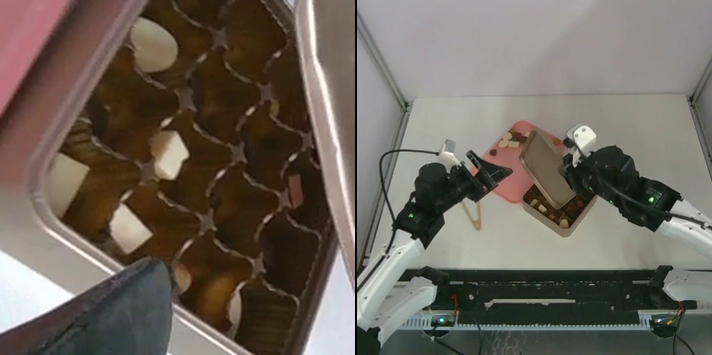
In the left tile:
<question>Need to know how much deeper the point at [288, 116] is than the point at [314, 37].</question>
<answer>Around 21 centimetres</answer>
<question>Need to know how much deeper the tin at [175, 144] is than the point at [79, 319].</question>
<answer>Around 25 centimetres</answer>
<question>What depth would a depth sensor at the camera report for the point at [118, 13]?</question>
<answer>Around 34 centimetres</answer>
<question>please estimate depth for the point at [103, 48]</question>
<answer>Around 32 centimetres</answer>
<question>In this picture, how far from the camera is the point at [57, 294]?</question>
<answer>Around 36 centimetres</answer>
